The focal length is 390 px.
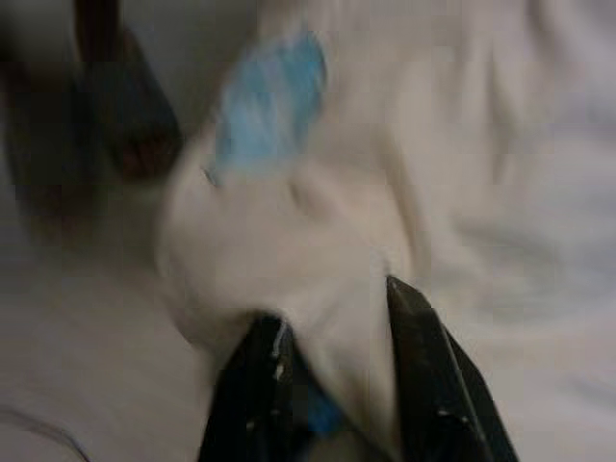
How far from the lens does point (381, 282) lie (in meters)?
0.095

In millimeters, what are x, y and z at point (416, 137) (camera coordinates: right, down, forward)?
(33, -29, 121)

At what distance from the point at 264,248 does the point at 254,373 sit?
37 millimetres

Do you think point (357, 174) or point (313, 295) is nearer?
point (313, 295)

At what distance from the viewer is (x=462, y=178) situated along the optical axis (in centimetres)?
11.8

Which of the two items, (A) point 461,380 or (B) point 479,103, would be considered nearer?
(A) point 461,380

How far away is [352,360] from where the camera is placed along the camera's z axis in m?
0.083

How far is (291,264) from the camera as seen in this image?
97 millimetres

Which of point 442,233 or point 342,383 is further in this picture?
point 442,233

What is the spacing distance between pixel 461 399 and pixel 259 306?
46 mm

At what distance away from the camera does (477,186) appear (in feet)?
0.381

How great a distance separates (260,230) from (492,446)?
74 millimetres

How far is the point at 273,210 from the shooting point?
0.118 metres

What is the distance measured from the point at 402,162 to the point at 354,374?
0.218ft

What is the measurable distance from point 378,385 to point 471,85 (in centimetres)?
9.5

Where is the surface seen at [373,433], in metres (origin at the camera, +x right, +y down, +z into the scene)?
(0.013, 0.040, 0.077)

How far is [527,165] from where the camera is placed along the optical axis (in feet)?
0.368

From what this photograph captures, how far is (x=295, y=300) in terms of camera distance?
0.089 m

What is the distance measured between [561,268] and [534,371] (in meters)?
0.030

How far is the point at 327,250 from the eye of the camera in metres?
0.101

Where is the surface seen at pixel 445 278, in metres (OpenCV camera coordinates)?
(0.040, 0.014, 0.115)
